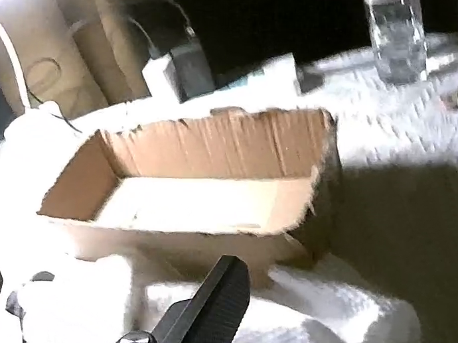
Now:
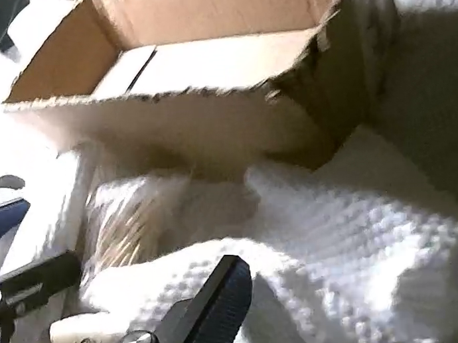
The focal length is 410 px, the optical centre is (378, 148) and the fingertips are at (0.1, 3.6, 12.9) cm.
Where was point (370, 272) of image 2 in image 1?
[346, 325]
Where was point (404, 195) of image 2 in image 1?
[359, 288]
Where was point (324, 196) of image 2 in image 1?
[321, 285]
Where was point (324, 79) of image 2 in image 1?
[312, 227]
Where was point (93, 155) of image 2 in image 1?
[137, 262]
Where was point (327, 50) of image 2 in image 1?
[315, 215]
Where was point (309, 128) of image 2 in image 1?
[302, 252]
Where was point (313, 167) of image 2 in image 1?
[306, 269]
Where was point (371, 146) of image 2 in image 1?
[335, 264]
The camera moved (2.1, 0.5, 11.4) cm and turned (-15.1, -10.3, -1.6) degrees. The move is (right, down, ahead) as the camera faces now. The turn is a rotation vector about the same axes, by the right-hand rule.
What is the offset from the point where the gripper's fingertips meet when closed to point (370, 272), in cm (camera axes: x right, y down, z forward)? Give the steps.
In image 1: (346, 325)
Lens distortion: too large to triangulate
Estimated depth ≈ 10.6 cm
Right of the camera = (x − centre x) × depth ÷ focal length = (370 − 378) × 10.6 ÷ 410 = -0.2 cm
Down from the camera = (y − centre y) × depth ÷ focal length = (272 − 148) × 10.6 ÷ 410 = 3.2 cm
Offset = (right, down, depth) − fingertips = (-0.2, 3.2, 10.6) − (0.1, 3.6, 12.9) = (-0.3, -0.4, -2.3) cm
Between the fingers? yes
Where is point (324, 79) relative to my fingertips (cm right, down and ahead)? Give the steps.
In image 1: (312, 227)
Lens distortion: small
Without the rotation = (312, 227) rotated by (15.1, 10.3, 1.6) degrees = (386, 117)
Shift in x = 386 − 324 = 62 px
Pixels from centre = 386 − 378 = 8 px
Depth = (focal length × move right − pixels from centre × move ahead) ÷ shift = (410 × 2.1 − 8 × 11.4) ÷ 62 = (861 − 91.2) ÷ 62 = 769.8 ÷ 62 = 12.4 cm
Right of the camera = (x − centre x) × depth ÷ focal length = (324 − 378) × 12.4 ÷ 410 = -1.6 cm
Down from the camera = (y − centre y) × depth ÷ focal length = (79 − 148) × 12.4 ÷ 410 = -2.1 cm
Offset = (right, down, depth) − fingertips = (-1.6, -2.1, 12.4) − (0.1, 3.6, 12.9) = (-1.7, -5.7, -0.5) cm
Between the fingers? no
